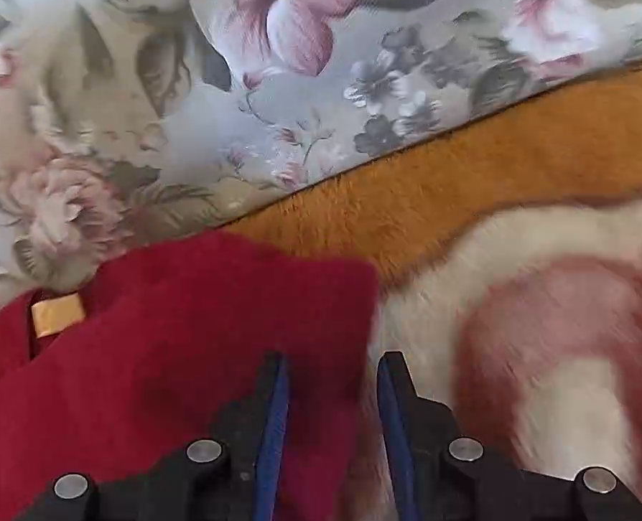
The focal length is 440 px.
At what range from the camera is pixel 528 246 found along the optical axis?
0.130 metres

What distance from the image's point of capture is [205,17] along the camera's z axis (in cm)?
13.4

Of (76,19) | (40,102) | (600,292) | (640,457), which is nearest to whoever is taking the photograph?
(640,457)

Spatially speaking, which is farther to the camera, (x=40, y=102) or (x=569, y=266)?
(x=40, y=102)

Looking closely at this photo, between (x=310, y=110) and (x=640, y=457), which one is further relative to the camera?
(x=310, y=110)

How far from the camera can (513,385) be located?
113mm

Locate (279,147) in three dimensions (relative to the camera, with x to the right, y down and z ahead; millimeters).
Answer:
(-17, -46, 178)

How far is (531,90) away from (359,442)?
5.57 inches

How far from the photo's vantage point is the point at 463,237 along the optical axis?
145 mm

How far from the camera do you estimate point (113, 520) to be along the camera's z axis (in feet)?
0.208

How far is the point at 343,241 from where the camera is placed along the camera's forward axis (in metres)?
0.172

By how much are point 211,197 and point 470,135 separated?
117mm

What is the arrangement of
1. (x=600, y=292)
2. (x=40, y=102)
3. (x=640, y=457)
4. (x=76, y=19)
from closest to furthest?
(x=640, y=457)
(x=600, y=292)
(x=76, y=19)
(x=40, y=102)

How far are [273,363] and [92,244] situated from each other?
0.528ft

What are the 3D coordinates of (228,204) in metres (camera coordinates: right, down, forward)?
(-0.043, -0.026, 0.202)

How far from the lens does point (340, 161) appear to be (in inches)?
7.17

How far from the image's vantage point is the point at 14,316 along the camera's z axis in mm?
254

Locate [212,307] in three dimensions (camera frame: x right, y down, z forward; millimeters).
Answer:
(-38, 17, 153)

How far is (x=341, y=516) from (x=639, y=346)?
0.331 feet

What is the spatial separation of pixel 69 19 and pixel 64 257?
14.3cm

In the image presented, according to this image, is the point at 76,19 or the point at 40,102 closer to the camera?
the point at 76,19

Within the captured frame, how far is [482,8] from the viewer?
12.6 centimetres

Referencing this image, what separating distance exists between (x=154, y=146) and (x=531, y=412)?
171mm
